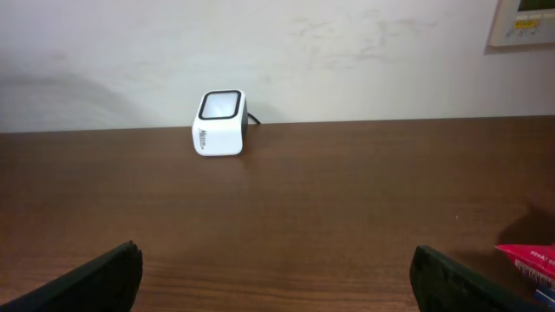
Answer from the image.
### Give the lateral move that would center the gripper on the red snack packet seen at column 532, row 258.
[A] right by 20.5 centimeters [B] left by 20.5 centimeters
A

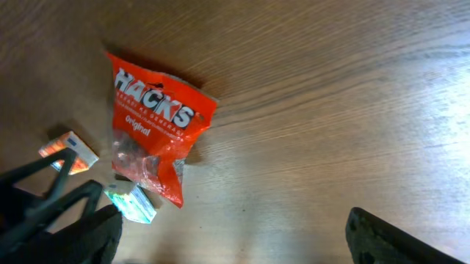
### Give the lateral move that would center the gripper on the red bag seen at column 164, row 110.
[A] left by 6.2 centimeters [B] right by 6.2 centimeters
A

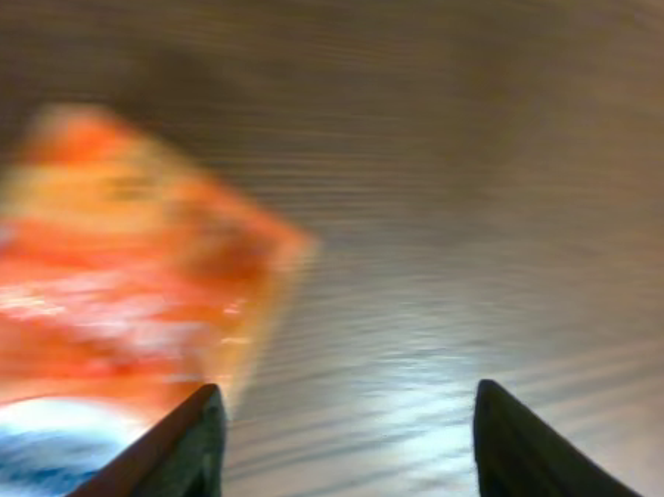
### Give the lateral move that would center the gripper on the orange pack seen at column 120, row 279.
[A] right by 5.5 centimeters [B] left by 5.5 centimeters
B

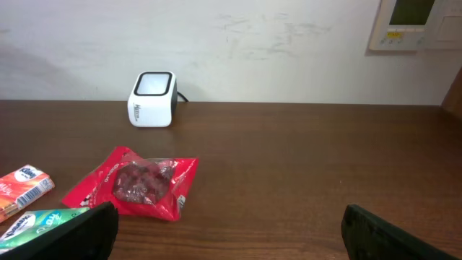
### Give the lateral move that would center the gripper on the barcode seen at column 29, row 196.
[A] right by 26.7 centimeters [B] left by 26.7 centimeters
B

